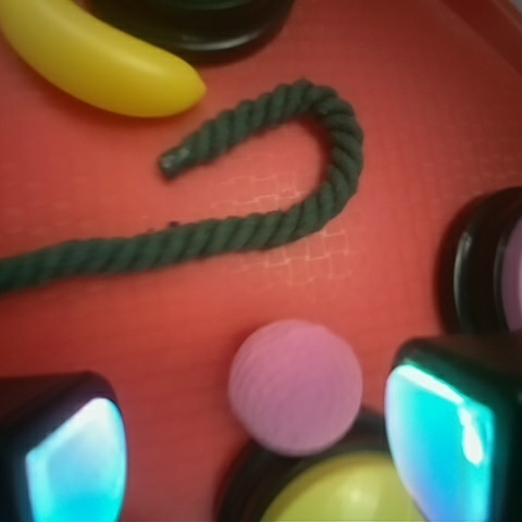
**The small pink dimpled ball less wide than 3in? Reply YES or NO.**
YES.

